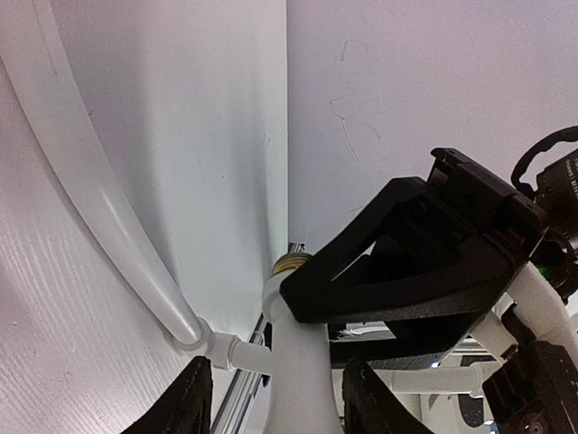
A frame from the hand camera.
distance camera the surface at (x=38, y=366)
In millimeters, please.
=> 106 millimeters.
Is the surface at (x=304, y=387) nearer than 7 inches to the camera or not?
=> Yes.
